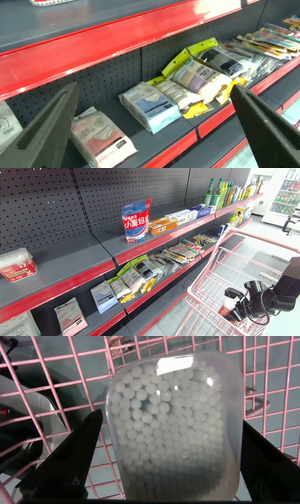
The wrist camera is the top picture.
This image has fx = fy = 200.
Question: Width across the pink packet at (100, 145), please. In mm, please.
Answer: Around 130 millimeters

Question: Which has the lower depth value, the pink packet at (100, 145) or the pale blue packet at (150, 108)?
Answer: The pink packet

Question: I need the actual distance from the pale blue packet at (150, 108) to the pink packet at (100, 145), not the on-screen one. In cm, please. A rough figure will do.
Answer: Around 20 centimeters

